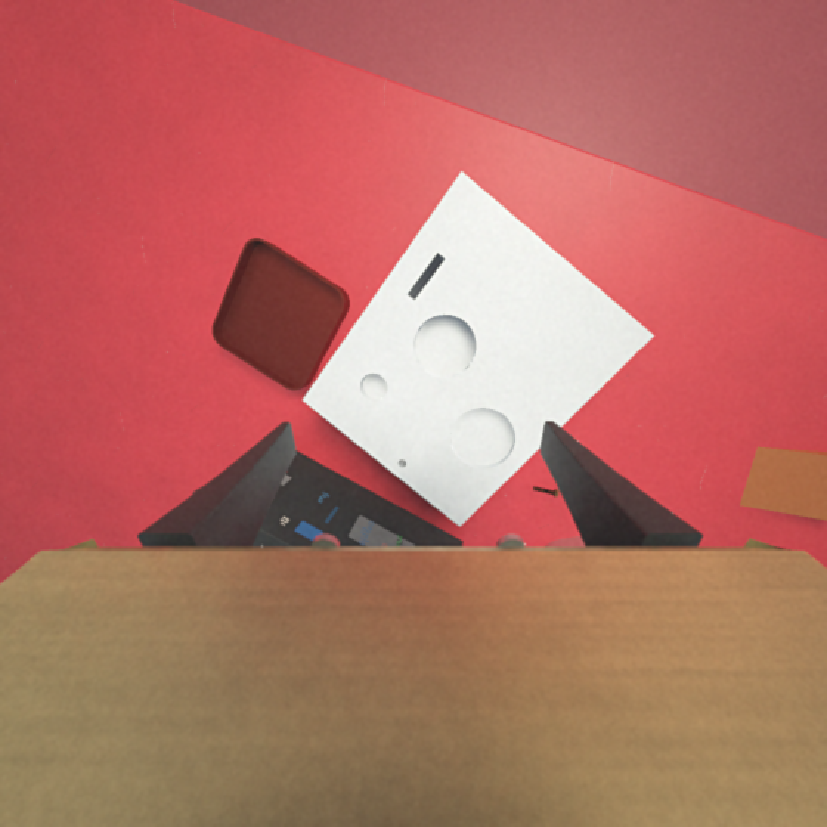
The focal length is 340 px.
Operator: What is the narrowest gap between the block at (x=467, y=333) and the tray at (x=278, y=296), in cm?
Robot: roughly 1.7cm
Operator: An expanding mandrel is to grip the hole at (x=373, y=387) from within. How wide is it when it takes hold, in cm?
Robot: roughly 2.0cm
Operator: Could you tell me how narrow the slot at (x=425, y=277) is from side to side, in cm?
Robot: roughly 0.6cm
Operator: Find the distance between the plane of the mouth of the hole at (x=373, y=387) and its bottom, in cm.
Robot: roughly 0.8cm
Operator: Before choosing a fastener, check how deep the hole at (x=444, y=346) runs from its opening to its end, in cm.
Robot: roughly 1.0cm
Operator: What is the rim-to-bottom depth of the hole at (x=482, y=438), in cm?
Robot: roughly 0.6cm
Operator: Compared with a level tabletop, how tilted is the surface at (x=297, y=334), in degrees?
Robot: roughly 0°
